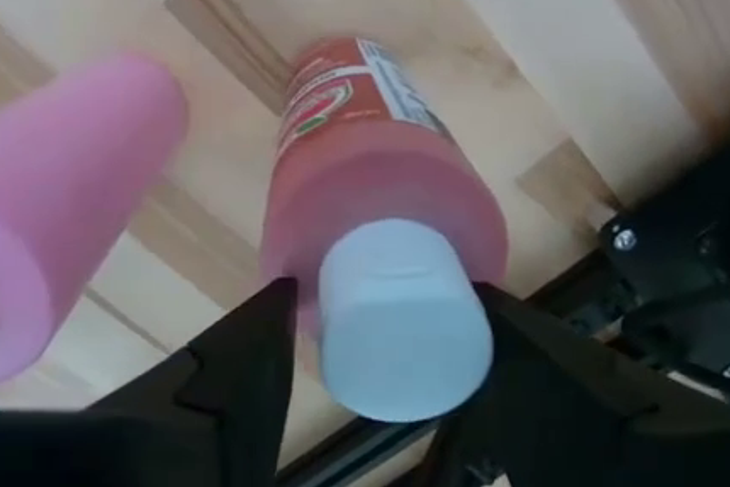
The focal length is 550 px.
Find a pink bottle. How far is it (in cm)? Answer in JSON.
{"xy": [386, 236], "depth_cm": 9.3}
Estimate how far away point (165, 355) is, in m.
0.283
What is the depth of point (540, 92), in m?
0.228
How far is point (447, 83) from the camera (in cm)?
22.6
